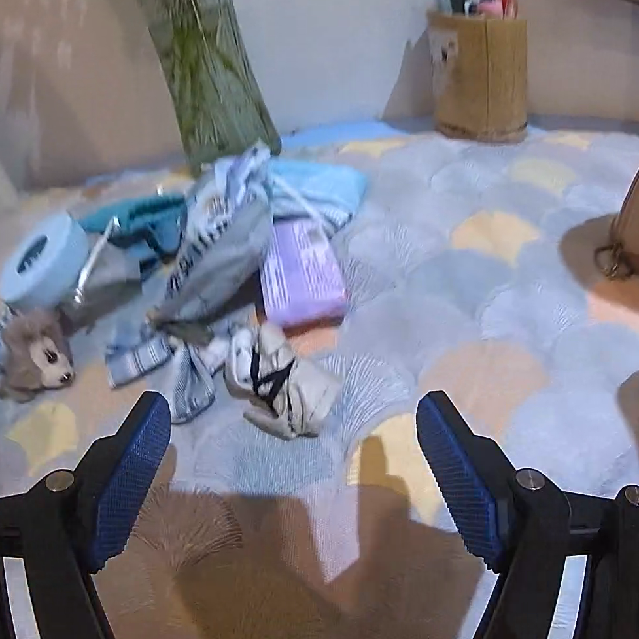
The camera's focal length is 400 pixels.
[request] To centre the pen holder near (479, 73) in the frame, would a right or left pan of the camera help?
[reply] Right.
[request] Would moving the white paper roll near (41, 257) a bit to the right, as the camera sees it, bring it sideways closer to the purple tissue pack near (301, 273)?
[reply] Yes.
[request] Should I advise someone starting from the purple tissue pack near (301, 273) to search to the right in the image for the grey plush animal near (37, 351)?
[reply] No.
